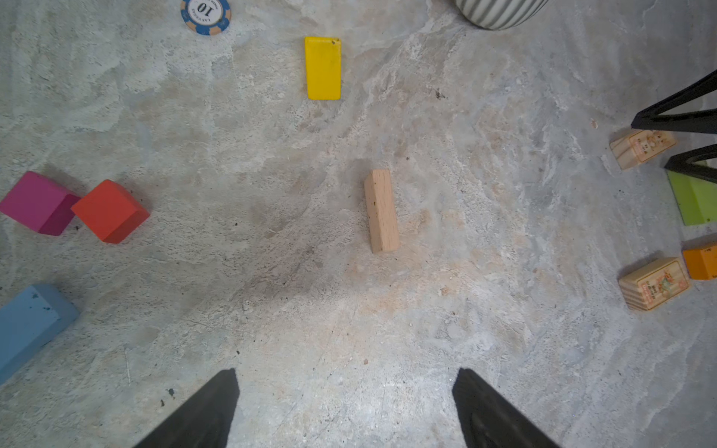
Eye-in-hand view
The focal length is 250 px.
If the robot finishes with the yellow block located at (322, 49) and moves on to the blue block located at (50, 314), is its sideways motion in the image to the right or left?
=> left
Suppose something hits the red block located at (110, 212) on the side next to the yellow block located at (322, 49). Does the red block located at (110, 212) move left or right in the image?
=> left
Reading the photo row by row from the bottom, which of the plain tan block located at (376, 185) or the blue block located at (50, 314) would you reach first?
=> the blue block
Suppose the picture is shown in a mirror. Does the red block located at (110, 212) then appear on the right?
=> yes
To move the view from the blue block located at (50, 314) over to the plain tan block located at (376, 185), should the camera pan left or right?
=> right
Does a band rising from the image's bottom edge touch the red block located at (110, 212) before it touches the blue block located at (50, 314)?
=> no
